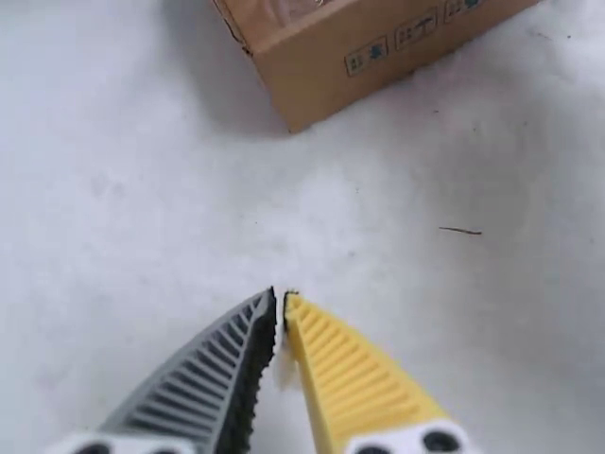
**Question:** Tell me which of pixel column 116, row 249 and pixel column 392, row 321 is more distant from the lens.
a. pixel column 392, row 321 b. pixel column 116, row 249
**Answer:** b. pixel column 116, row 249

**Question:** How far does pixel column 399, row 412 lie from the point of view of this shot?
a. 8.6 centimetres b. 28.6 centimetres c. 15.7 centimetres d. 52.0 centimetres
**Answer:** a. 8.6 centimetres

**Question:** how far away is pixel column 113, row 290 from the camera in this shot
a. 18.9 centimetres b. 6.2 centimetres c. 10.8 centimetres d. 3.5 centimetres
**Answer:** a. 18.9 centimetres

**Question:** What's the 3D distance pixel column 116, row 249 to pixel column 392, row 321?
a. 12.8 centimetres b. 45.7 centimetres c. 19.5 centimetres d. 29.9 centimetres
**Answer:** a. 12.8 centimetres

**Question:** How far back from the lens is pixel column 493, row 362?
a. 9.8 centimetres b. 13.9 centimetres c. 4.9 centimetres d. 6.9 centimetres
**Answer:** b. 13.9 centimetres

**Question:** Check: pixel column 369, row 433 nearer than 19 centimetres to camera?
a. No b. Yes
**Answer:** b. Yes

